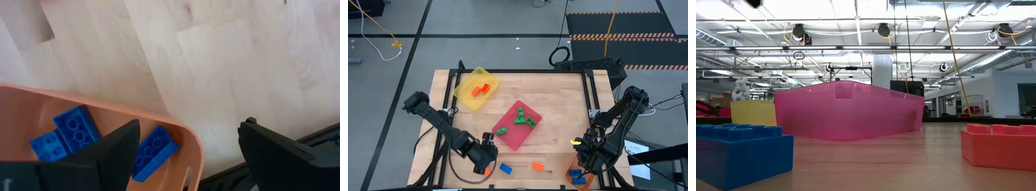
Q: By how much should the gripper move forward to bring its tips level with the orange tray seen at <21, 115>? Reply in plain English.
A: Looking down the gripper's axis, the fingertips are behind the orange tray seen at <21, 115> by 7.4cm.
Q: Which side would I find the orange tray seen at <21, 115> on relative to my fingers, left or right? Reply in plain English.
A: To grasp the orange tray seen at <21, 115>, the jaws have to slide left.
